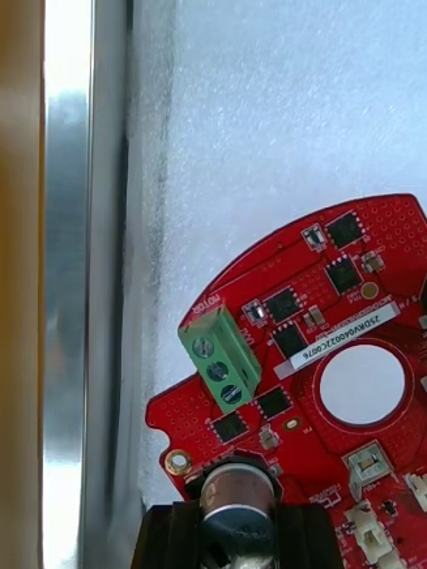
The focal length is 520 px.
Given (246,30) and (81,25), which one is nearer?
(81,25)

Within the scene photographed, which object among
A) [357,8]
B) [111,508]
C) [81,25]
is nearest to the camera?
[81,25]

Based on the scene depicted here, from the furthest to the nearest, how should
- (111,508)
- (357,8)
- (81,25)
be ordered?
(111,508), (357,8), (81,25)

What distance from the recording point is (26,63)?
0.470 ft

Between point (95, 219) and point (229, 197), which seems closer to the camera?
point (95, 219)

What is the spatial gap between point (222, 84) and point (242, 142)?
0.017 m

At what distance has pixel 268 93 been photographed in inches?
5.66

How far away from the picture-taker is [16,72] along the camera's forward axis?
144mm

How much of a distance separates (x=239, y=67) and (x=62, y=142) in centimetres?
5.5

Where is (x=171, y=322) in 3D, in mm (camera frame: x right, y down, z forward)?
(-13, 12, 159)

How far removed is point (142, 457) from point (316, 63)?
132mm

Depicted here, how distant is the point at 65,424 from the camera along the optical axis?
0.452 feet

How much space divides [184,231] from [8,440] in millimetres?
90

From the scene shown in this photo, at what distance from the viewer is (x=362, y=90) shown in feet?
0.473

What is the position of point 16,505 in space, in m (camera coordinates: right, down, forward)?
(-0.066, 0.074, 0.176)

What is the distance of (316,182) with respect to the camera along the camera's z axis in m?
0.150

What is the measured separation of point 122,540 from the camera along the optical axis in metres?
0.167

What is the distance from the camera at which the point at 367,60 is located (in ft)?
0.467

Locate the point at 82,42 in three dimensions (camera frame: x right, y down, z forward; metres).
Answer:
(-0.029, -0.054, 0.115)

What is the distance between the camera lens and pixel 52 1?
4.43 inches

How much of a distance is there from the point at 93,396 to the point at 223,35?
10.5 centimetres
